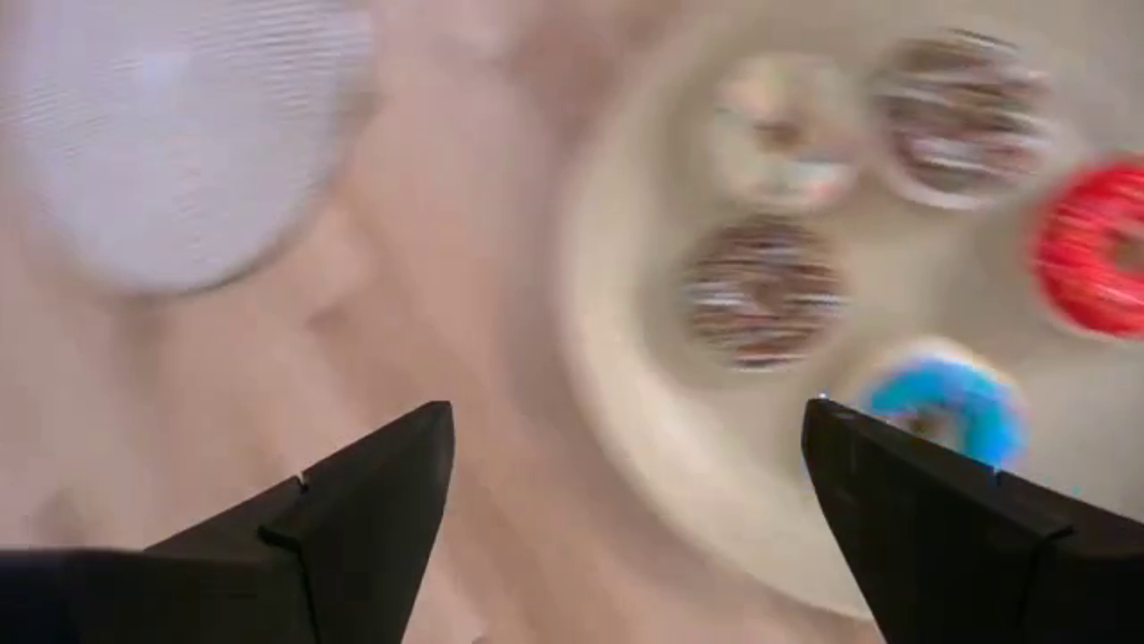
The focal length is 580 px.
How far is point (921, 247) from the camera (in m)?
0.186
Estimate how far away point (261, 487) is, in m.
0.255
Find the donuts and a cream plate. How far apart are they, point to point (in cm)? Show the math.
Donuts: pixel (764, 288), depth ≈ 18.4 cm
Cream plate: pixel (635, 367), depth ≈ 20.2 cm
Offset across the image ≈ 4.7 cm
Depth offset = 20.2 − 18.4 = 1.8 cm
Distance = √(offset across the image² + depth offset²) = √(4.7² + 1.8²) = 5.0 cm
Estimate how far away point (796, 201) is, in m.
0.172
